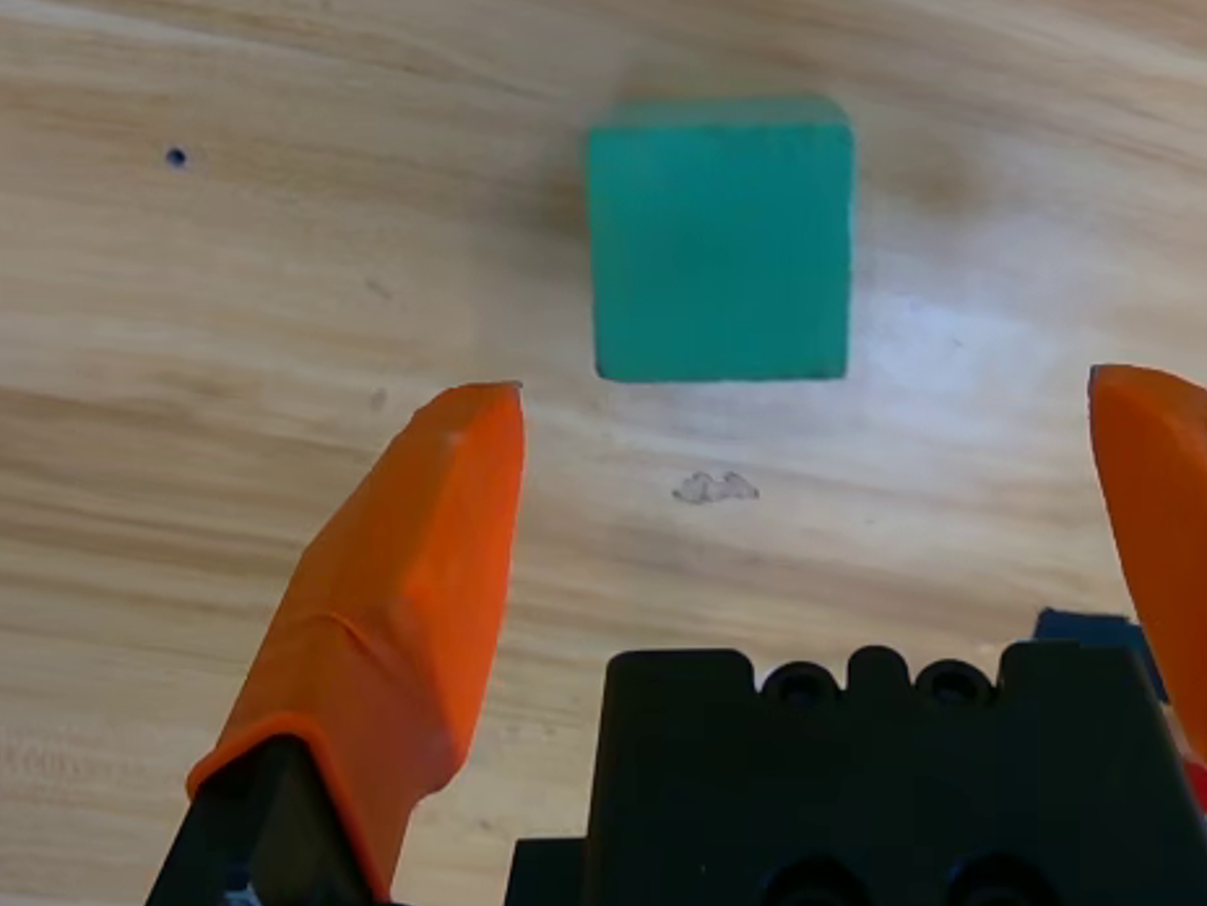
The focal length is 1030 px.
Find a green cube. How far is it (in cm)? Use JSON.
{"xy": [721, 240], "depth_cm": 15.5}
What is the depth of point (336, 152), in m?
0.191
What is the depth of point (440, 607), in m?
0.104
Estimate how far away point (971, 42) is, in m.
0.185
